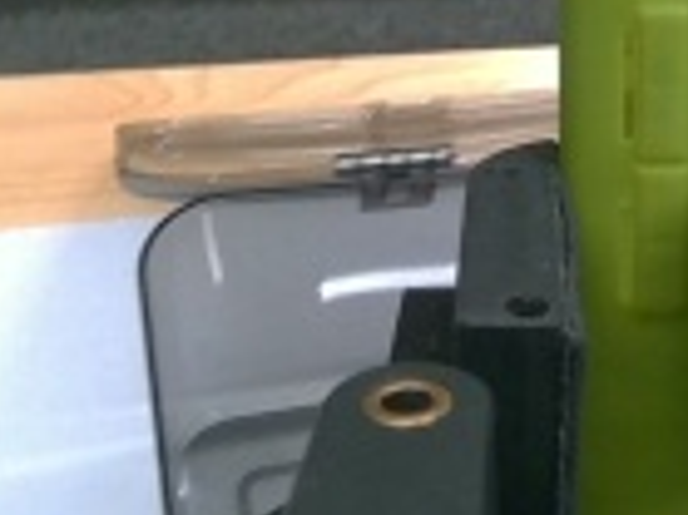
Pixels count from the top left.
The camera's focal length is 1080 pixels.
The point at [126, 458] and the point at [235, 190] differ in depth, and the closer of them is the point at [235, 190].
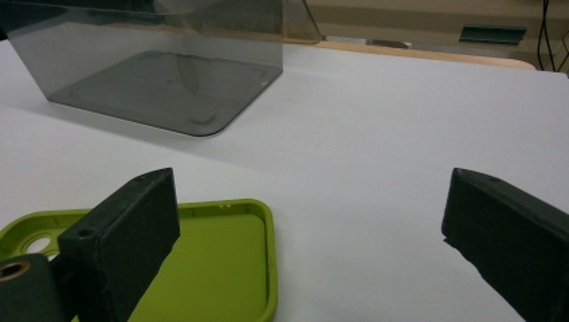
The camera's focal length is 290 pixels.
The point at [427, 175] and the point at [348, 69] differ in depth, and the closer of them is the point at [427, 175].
